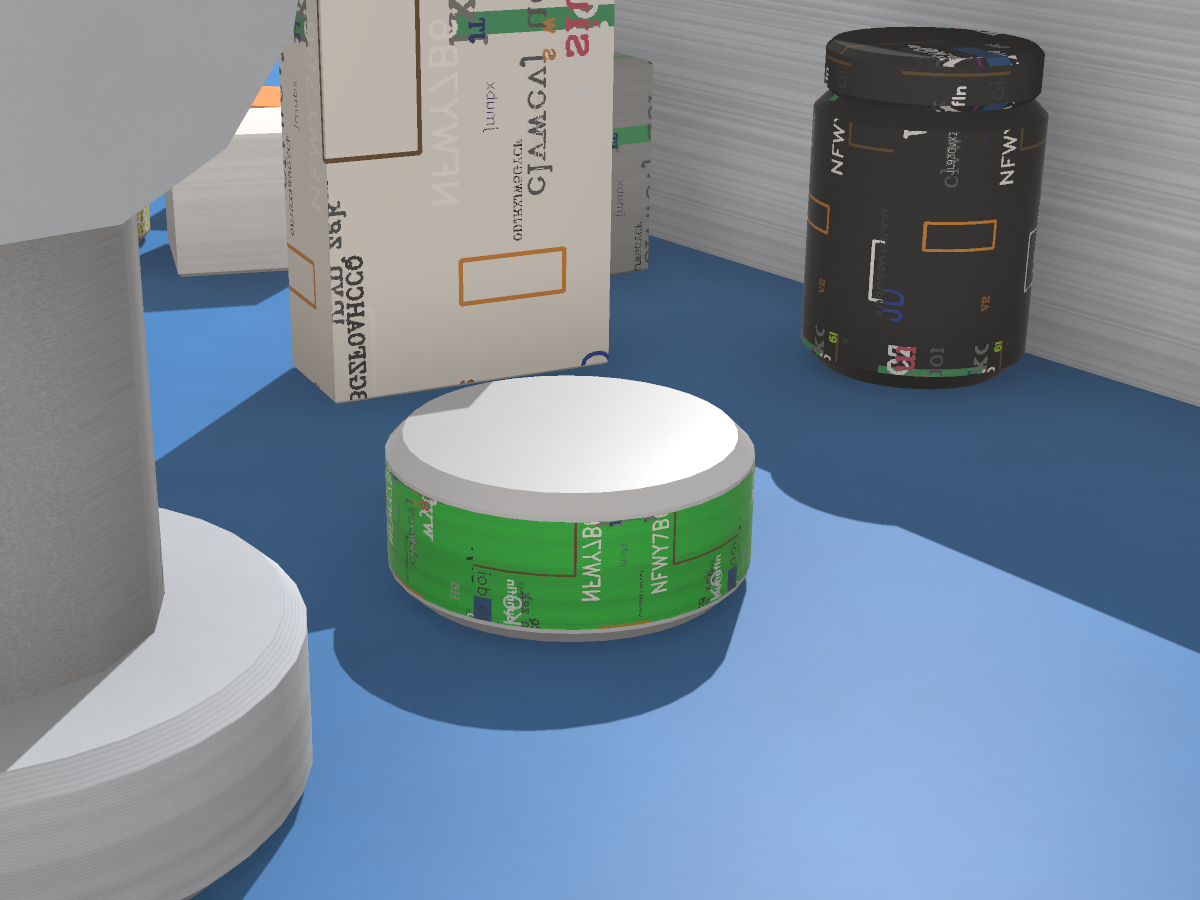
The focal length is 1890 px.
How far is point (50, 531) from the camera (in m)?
0.306
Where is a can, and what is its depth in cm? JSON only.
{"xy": [569, 507], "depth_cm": 39.7}
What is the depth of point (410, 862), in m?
0.331
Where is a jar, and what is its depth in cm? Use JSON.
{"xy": [924, 205], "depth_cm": 54.5}
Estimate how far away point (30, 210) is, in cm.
27.1
